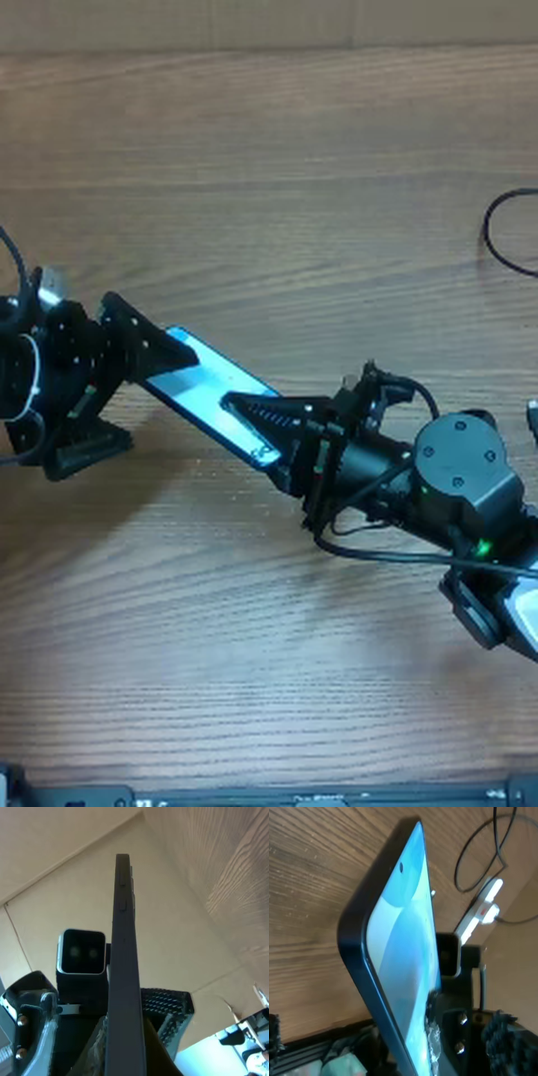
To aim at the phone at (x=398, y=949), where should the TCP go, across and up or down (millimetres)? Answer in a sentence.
Translate 8 mm right and 34 mm up.

